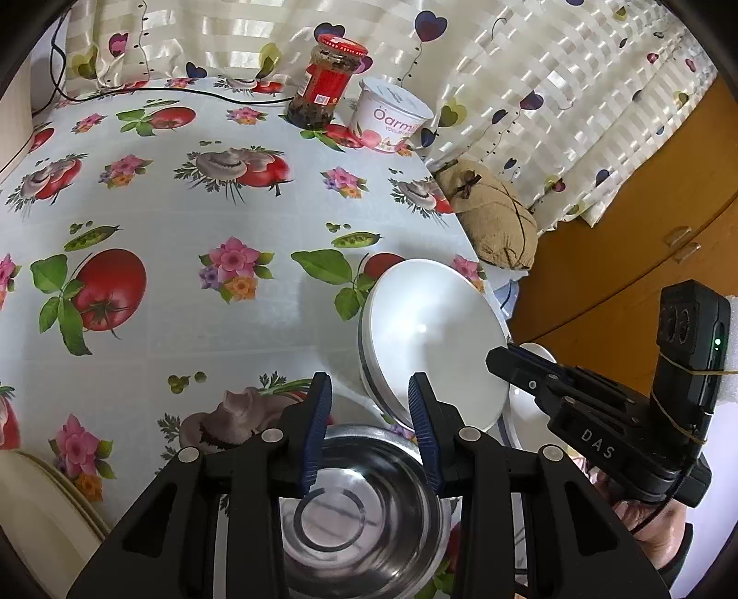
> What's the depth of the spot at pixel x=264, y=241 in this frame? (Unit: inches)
It's 8.4 inches away.
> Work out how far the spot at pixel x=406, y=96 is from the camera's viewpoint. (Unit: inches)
Estimated at 13.3 inches.
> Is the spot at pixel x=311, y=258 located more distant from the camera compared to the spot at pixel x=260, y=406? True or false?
True
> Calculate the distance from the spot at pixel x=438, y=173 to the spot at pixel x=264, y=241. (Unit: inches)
It's about 21.0 inches.
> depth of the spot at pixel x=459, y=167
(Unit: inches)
Approximately 22.1 inches.
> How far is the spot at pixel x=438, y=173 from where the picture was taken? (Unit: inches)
About 23.7 inches from the camera.
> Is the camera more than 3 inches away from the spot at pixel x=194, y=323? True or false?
True
